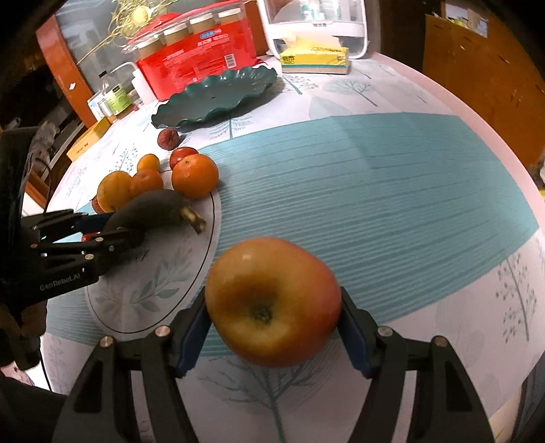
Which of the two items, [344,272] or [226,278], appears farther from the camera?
[344,272]

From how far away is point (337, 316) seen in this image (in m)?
0.09

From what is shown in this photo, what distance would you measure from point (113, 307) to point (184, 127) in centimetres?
28.2

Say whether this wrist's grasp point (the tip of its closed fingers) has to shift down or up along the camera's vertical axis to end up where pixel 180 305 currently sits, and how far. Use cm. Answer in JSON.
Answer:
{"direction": "down", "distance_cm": 1.9}

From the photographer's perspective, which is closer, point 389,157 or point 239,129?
point 389,157

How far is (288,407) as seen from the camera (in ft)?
0.32

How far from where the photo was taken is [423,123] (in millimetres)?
201

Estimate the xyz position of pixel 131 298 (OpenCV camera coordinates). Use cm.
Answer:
(-13.0, 5.8, 15.3)

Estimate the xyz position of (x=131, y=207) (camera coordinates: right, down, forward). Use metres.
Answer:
(-0.128, -0.024, 0.155)

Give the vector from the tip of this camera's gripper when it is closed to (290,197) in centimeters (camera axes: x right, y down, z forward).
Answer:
(1.3, -6.8, 4.4)

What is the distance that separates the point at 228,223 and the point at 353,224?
0.10m

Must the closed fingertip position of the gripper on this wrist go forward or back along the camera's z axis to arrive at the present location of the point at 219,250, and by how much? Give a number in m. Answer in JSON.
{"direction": "forward", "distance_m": 0.031}

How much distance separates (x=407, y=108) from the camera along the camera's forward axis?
0.731 feet

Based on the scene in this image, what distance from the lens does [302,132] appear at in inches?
8.57

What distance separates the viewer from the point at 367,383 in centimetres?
9.5

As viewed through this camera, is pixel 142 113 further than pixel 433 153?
Yes

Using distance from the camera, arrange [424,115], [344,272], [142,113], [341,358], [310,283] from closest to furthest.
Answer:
[310,283], [341,358], [344,272], [424,115], [142,113]

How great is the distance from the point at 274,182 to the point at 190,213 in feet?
0.26

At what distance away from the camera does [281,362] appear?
79 mm

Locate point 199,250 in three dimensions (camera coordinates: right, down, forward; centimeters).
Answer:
(-6.1, 1.3, 16.4)

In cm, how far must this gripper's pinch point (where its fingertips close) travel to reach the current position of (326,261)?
4.2

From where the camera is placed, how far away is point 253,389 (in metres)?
0.11

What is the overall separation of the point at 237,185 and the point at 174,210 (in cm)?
6.4

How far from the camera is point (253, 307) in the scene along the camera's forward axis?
82 mm

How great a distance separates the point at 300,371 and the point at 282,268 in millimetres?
76

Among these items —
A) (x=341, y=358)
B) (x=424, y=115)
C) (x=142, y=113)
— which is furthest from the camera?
(x=142, y=113)

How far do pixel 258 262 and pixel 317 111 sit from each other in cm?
24.0
